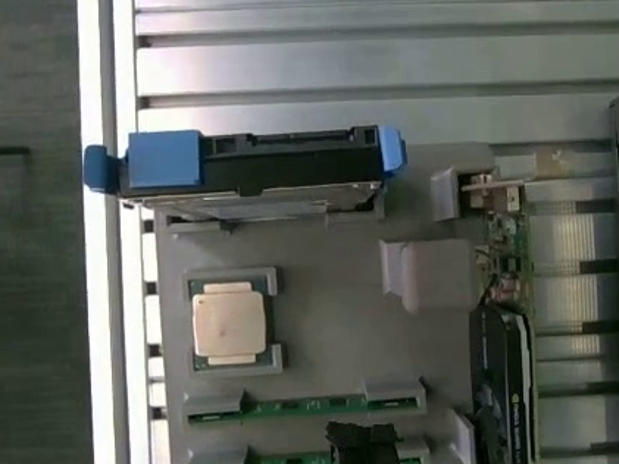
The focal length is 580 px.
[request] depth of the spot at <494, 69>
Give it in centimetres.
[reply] 37.3 centimetres, roughly.
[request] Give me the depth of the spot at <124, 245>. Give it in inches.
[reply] It's roughly 14.8 inches from the lens.
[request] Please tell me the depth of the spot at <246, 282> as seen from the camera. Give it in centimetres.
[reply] 35.4 centimetres, roughly.
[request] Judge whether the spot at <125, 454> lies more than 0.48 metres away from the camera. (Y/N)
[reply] N.
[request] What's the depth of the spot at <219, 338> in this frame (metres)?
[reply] That's 0.351 metres.
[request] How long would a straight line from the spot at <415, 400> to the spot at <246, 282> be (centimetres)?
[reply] It comes to 12.3 centimetres.
